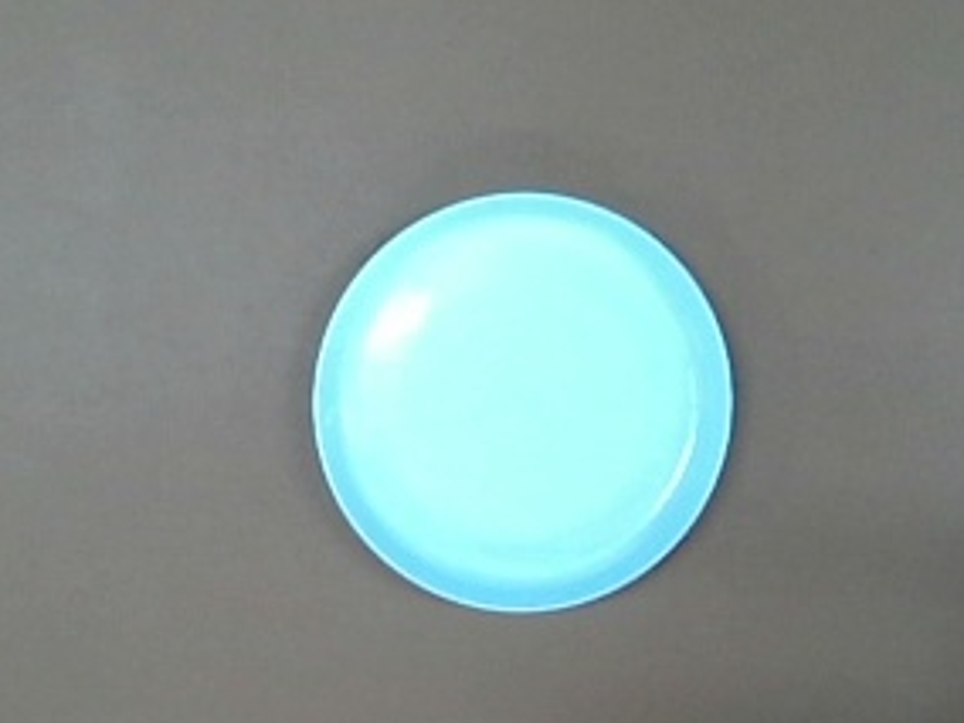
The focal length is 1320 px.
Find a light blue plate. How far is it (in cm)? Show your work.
Pixel: (524, 375)
Edges: (313, 402), (731, 402)
Apparent span = 731 - 313 = 418 px
Actual span ≈ 18.6 cm
Depth = focal length × actual span / apparent span = 1320 × 18.6 / 418 = 58.7 cm
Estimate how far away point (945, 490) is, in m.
0.595
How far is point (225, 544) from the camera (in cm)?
61.9
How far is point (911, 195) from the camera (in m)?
0.582
